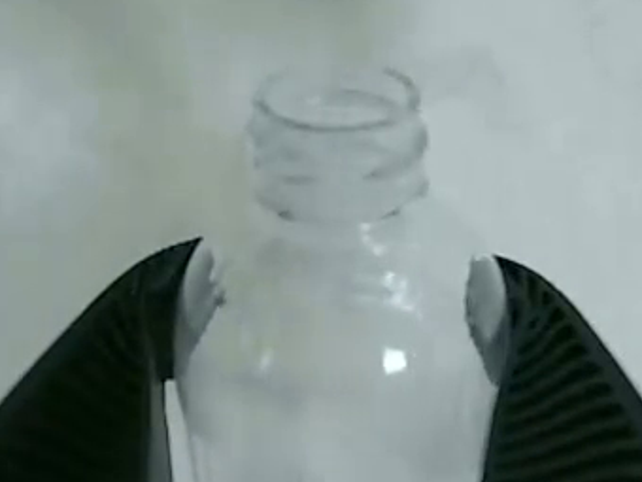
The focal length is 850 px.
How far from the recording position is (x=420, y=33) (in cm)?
15.3

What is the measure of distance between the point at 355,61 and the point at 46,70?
59mm

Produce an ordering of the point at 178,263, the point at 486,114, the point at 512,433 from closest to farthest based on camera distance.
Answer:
the point at 512,433
the point at 178,263
the point at 486,114

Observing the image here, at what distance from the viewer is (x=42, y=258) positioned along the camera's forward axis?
182mm

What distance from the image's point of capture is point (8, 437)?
3.56 inches

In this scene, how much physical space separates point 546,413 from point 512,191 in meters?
0.078

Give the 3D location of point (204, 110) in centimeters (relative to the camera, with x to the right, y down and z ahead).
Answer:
(-2.2, -2.5, 16.3)

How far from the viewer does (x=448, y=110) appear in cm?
15.9

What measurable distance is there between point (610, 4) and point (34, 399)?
113mm

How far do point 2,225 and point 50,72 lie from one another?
0.118 ft

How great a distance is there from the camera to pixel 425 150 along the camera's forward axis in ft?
0.531

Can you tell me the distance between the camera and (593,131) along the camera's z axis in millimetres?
158

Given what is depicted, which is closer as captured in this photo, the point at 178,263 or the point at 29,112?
the point at 178,263

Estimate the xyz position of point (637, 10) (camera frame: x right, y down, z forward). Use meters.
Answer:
(0.056, -0.041, 0.147)

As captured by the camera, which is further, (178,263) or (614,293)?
(614,293)

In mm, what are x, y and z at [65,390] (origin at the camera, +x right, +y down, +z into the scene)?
(-28, 16, 98)

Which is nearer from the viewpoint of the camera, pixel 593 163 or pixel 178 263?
pixel 178 263

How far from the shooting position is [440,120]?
16.0 cm

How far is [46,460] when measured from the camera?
0.088 m

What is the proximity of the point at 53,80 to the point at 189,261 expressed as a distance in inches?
2.35

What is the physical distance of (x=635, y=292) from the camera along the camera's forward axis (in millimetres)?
173

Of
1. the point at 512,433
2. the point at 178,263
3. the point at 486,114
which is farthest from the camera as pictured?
the point at 486,114

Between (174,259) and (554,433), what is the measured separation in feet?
0.200
